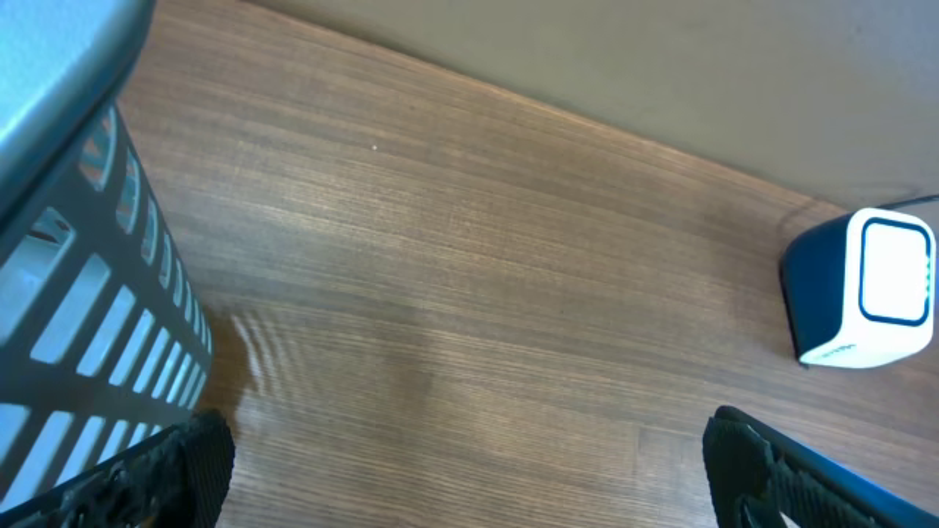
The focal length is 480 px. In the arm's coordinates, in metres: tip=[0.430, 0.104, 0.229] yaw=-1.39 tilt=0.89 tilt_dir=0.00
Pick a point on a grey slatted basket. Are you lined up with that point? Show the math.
Grey slatted basket: pixel (106, 335)
Spot straight below the gripper: (387, 461)
Error right in the picture ≈ -0.098 m
Error up in the picture ≈ 0.030 m
Picture right, in the arm's axes = (cos(yaw), sin(yaw)) = (cos(-1.39), sin(-1.39)) = (0.180, -0.984)
Picture up, in the arm's axes = (-sin(yaw), cos(yaw)) = (0.984, 0.180)
Move = error right × picture right + error up × picture up = -0.098 × (0.180, -0.984) + 0.030 × (0.984, 0.180) = (0.012, 0.102) m
Target = tip + move = (0.430, 0.104) + (0.012, 0.102) = (0.442, 0.206) m
Length of the move = √(0.012² + 0.102²) = 0.103 m
Lined up (within 0.02 m)? 0.103 ≥ 0.02, so no
